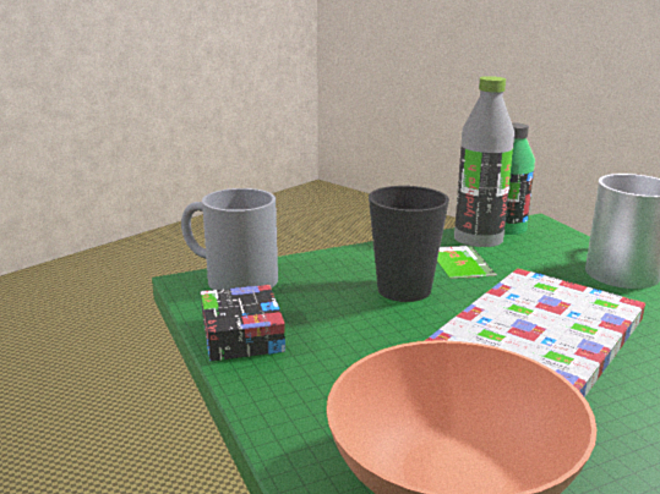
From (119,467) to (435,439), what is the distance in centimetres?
154.8

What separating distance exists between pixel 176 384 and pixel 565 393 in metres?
1.872

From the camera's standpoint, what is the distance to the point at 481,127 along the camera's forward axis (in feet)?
2.614

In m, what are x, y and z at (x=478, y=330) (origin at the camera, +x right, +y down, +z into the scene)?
(0.131, 0.074, 0.619)

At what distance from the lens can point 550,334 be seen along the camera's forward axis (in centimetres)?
61.2

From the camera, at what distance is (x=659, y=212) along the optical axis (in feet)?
2.312

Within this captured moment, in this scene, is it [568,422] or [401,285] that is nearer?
[568,422]

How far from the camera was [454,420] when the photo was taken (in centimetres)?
51.3

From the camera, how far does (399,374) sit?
52.0 centimetres

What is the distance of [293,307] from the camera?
27.57 inches

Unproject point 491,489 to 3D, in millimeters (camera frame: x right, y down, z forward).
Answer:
(105, 158, 451)

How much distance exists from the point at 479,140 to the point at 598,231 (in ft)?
0.550

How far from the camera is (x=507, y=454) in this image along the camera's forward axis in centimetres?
48.1

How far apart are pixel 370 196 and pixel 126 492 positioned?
136.3cm

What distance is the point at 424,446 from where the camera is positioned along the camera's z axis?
0.492m

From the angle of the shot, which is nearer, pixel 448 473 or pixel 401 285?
pixel 448 473
